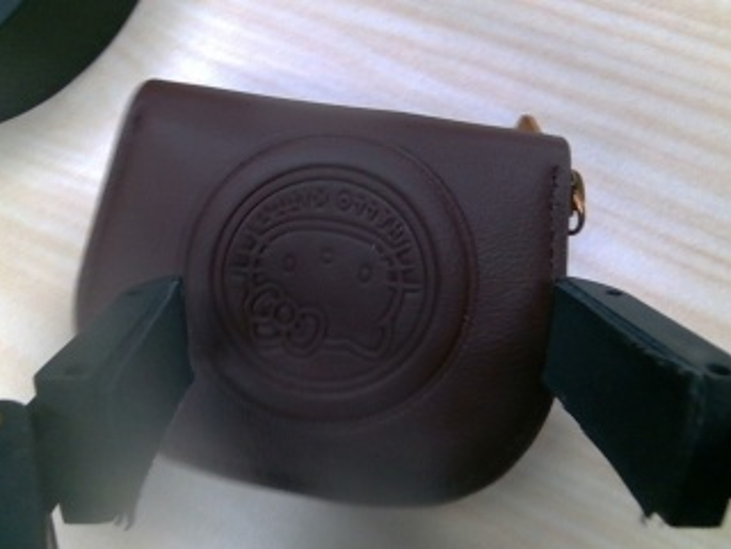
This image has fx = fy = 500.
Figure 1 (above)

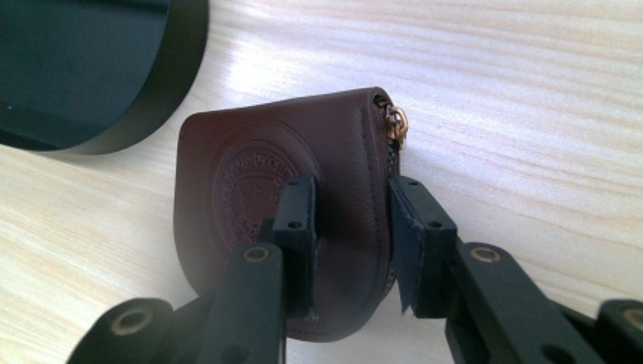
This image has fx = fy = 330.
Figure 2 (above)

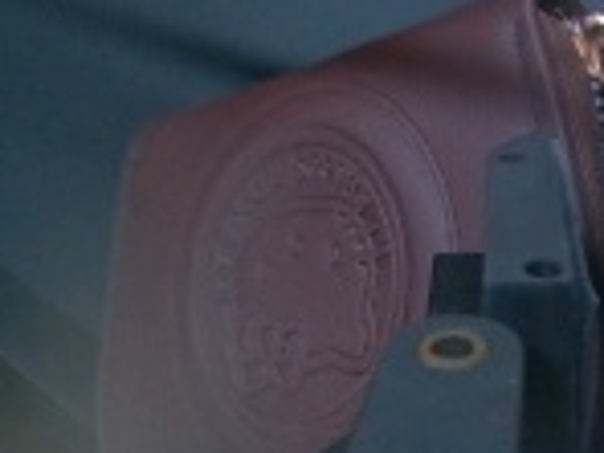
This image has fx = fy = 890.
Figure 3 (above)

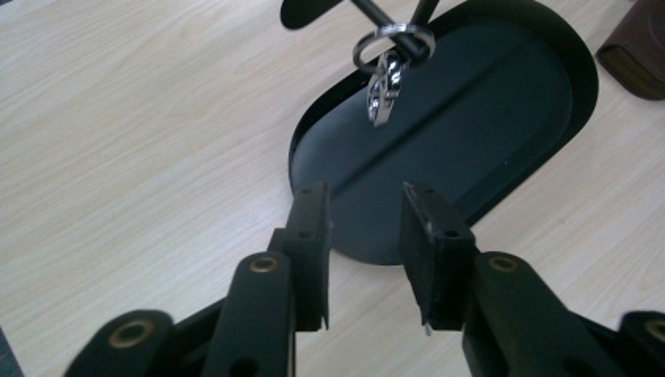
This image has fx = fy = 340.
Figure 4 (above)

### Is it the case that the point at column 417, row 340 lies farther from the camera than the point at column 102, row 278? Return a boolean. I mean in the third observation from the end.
false

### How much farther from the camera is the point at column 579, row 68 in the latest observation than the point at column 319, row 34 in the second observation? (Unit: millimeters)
149 mm

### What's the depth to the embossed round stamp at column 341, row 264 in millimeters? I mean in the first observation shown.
approximately 107 mm

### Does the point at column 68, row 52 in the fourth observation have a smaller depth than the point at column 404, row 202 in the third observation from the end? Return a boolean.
false

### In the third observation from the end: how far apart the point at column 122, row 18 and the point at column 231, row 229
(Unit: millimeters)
approximately 144 mm

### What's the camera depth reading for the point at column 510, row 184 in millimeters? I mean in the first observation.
approximately 105 mm

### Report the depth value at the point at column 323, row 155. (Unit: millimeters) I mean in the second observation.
approximately 104 mm

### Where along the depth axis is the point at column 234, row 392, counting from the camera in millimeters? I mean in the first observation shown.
approximately 109 mm

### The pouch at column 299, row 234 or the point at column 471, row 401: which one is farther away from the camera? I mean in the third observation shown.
the pouch at column 299, row 234

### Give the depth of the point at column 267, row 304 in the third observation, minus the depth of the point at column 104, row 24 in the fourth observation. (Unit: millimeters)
-175 mm

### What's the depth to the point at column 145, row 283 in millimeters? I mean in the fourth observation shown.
approximately 258 mm

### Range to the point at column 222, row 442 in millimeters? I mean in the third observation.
approximately 137 mm

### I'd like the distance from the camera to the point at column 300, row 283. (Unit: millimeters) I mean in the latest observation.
approximately 77 mm

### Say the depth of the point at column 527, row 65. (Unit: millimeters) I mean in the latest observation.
approximately 324 mm

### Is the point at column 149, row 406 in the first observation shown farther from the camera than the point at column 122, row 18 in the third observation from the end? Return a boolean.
false

